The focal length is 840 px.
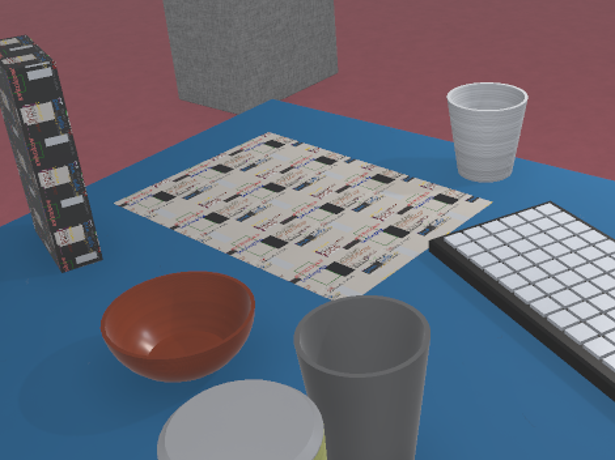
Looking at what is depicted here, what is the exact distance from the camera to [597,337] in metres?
0.558

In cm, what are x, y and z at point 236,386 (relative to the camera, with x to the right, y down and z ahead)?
(-3.4, 7.4, 39.9)

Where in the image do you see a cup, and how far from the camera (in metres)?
[367,403], 0.422 metres

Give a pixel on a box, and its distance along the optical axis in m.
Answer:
(43,149), 0.669 m

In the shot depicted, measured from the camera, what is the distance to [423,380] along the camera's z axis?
44.2 centimetres

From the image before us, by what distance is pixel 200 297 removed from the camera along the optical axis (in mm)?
627

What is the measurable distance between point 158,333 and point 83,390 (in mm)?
66

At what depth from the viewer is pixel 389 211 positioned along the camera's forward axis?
76.9 cm

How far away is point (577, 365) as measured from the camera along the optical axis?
545 millimetres

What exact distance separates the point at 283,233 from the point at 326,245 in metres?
0.046

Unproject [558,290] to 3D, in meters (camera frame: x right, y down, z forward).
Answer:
(0.186, 0.045, 0.607)

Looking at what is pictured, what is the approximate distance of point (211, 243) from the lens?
742 mm

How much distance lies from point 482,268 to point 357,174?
0.760ft

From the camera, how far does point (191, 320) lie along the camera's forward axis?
62.6 centimetres

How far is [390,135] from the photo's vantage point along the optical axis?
36.32 inches

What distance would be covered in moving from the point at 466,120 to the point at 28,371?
1.421 ft
